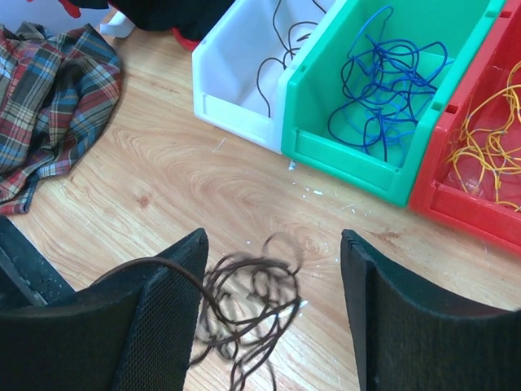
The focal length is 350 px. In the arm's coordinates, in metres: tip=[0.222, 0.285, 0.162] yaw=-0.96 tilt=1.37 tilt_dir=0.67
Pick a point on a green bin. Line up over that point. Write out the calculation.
Green bin: pixel (453, 22)
Where the gripper would land: (340, 305)
Offset right in the image ≈ 0.126 m
Offset up in the image ≈ 0.222 m
Image right, in the arm's axes = (cos(yaw), sin(yaw)) = (cos(-0.96), sin(-0.96)) = (0.574, -0.819)
Image up, in the arm's axes = (-sin(yaw), cos(yaw)) = (0.819, 0.574)
Move = offset right × image right + offset up × image up = 0.126 × (0.574, -0.819) + 0.222 × (0.819, 0.574) = (0.254, 0.024) m
Target = tip + move = (0.222, 0.285) + (0.254, 0.024) = (0.476, 0.309) m
Length of the move = √(0.254² + 0.024²) = 0.255 m
Lined up already (within 0.02 m)? 0.255 ≥ 0.02, so no
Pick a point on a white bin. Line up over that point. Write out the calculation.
White bin: pixel (240, 42)
Where the gripper would land: (340, 305)
Offset right in the image ≈ -0.077 m
Offset up in the image ≈ 0.264 m
Image right, in the arm's axes = (cos(yaw), sin(yaw)) = (cos(-0.96), sin(-0.96)) = (0.574, -0.819)
Image up, in the arm's axes = (-sin(yaw), cos(yaw)) = (0.819, 0.574)
Move = offset right × image right + offset up × image up = -0.077 × (0.574, -0.819) + 0.264 × (0.819, 0.574) = (0.172, 0.215) m
Target = tip + move = (0.222, 0.285) + (0.172, 0.215) = (0.394, 0.500) m
Length of the move = √(0.172² + 0.215²) = 0.275 m
Lined up already (within 0.02 m)? 0.275 ≥ 0.02, so no
